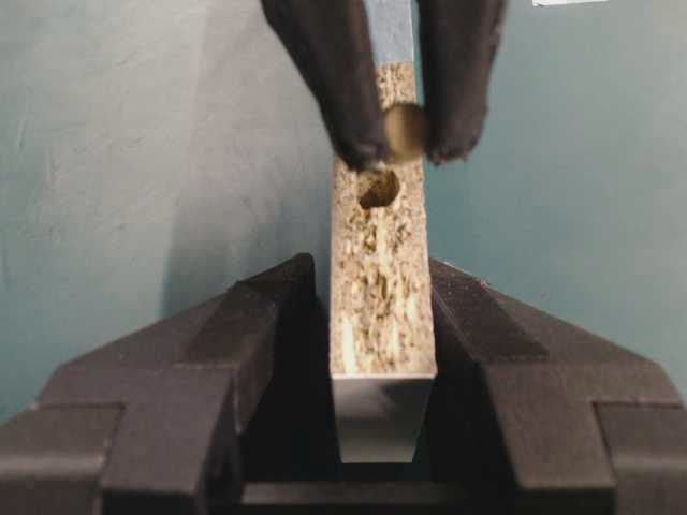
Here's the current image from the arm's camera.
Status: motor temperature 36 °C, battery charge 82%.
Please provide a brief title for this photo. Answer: Small Peg Held Near a Hole
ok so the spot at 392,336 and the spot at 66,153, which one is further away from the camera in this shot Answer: The spot at 66,153
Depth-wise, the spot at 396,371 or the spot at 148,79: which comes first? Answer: The spot at 396,371
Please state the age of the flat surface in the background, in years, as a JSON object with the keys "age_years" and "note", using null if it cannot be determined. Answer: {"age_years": null, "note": "The age of the surface cannot be determined from the photo."}
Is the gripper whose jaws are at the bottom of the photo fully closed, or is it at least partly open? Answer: The gripper is at least partly open, as its jaws are apart.
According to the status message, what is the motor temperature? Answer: The motor temperature is 36 °C.
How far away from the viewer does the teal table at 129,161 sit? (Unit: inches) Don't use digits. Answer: Six inches
